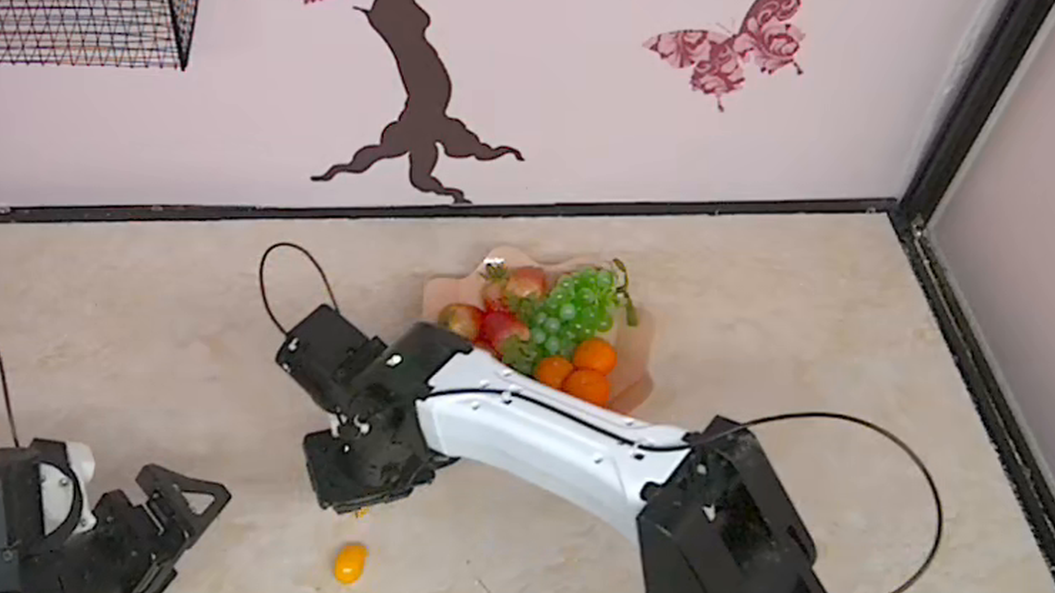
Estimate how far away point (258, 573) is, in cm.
95.0
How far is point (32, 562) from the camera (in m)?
0.68
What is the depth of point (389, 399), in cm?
70.5
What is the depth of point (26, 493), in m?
0.66
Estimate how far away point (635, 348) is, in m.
1.05
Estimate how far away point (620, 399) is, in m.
1.03
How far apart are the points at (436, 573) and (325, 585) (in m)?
0.10
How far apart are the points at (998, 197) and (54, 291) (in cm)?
106.4
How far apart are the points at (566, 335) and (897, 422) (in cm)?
34.8
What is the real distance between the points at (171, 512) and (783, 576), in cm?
40.4
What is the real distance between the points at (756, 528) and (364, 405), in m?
0.26
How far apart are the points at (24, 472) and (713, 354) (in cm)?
73.5
